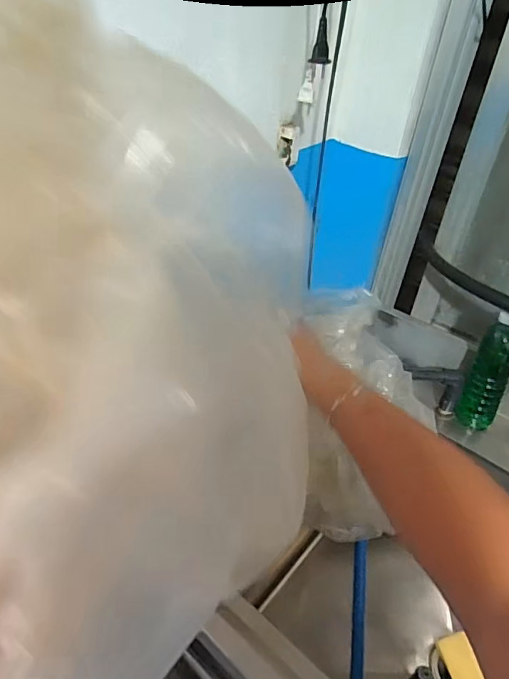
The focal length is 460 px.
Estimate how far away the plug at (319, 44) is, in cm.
58.1
